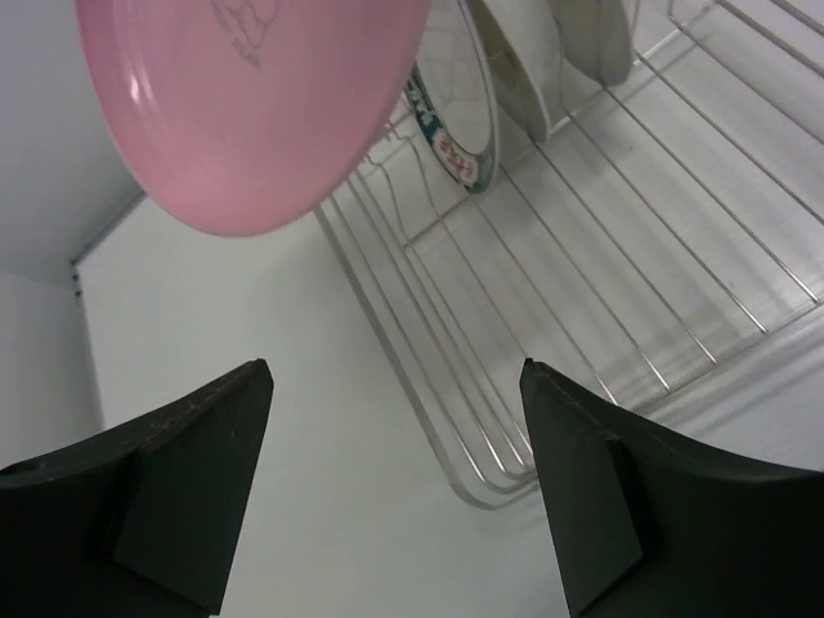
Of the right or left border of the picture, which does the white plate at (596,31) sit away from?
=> left
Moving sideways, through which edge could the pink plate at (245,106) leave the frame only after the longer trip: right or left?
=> right
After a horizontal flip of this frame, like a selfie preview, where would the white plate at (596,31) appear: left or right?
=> left
